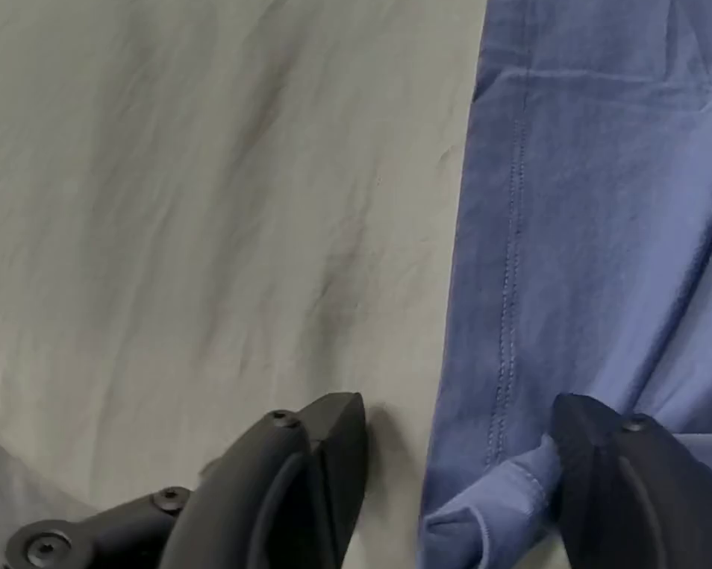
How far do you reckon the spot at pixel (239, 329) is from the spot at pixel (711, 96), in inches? Around 8.9 in, point to point.
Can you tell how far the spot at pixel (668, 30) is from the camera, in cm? Approximately 14.3 cm.
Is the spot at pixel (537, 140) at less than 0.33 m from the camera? yes
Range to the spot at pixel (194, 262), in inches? The spot at pixel (194, 262) sits about 5.6 in away.
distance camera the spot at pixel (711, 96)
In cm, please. It's about 13.5 cm away.
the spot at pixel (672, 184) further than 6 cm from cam yes
